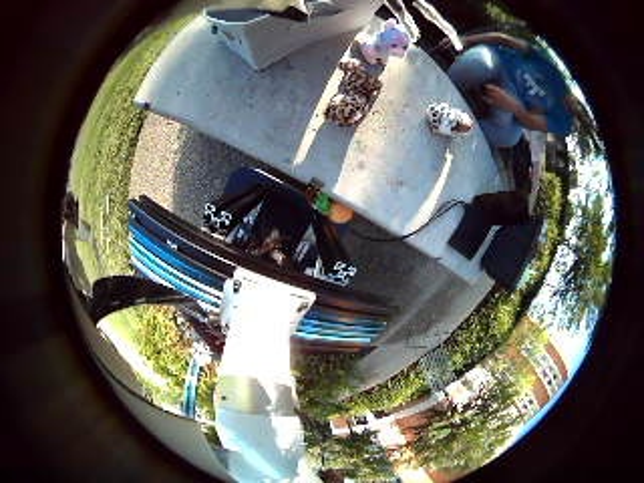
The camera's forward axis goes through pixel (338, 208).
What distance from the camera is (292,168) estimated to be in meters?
0.34

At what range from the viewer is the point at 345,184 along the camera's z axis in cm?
37.7

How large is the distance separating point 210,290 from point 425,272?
5.585 ft

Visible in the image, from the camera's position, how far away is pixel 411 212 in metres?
0.45

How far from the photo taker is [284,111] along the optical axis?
27.8 centimetres

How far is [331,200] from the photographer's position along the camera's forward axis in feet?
1.66

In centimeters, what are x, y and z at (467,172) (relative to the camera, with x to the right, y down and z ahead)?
(51.3, -19.8, 45.0)

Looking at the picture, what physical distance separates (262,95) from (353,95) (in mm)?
200

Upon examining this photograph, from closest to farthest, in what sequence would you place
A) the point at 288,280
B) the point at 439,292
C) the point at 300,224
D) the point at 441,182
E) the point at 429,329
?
the point at 288,280, the point at 441,182, the point at 300,224, the point at 439,292, the point at 429,329

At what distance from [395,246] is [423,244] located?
663 mm

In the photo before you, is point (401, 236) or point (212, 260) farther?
point (401, 236)

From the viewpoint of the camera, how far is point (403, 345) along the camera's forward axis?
2.04m

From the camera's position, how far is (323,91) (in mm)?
275

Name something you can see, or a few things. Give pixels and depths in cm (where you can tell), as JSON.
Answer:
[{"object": "pale grey slab", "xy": [242, 101], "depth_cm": 24.4}, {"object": "white container", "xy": [276, 29]}, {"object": "blue shirt", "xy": [514, 91]}]

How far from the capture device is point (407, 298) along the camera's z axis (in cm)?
146.8

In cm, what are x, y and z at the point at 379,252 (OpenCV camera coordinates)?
(33.6, 23.1, 114.4)

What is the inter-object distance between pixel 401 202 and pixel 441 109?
0.29 m

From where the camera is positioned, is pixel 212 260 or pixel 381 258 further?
pixel 381 258
